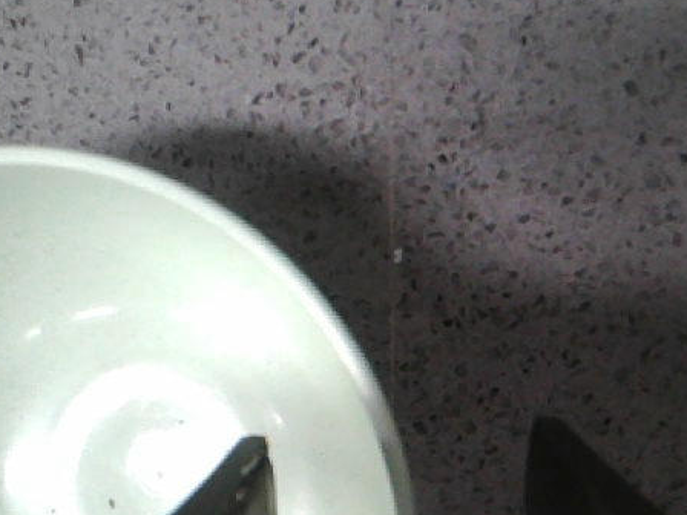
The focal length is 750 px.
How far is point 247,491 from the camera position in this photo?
94 millimetres

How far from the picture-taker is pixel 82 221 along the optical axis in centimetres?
14.6

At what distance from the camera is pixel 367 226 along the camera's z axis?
17.1 cm

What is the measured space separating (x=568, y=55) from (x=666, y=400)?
3.04 inches

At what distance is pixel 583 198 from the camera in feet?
0.53

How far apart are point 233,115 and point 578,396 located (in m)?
0.10

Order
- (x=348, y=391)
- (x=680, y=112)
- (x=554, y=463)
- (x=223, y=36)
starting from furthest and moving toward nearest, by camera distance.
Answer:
(x=223, y=36) → (x=680, y=112) → (x=348, y=391) → (x=554, y=463)

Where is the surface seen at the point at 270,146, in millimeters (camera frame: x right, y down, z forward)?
(-17, -26, 176)

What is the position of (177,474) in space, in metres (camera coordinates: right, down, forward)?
(-0.039, 0.051, 0.178)

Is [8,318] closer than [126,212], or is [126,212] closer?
[126,212]

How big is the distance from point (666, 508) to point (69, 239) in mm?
134

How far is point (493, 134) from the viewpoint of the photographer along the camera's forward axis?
16.6cm

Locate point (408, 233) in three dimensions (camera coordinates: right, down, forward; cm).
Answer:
(1.5, -0.5, 16.9)

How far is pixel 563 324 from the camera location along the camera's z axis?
0.16m

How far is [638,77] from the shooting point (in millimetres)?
160

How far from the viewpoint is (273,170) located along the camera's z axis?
0.577ft

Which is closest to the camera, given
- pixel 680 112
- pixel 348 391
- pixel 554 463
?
pixel 554 463

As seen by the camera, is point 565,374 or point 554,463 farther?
point 565,374

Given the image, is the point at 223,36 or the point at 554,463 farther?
the point at 223,36

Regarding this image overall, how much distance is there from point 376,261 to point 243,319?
0.03 metres

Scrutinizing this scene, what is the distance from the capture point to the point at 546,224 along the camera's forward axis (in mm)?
163

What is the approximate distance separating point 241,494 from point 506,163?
0.329 ft
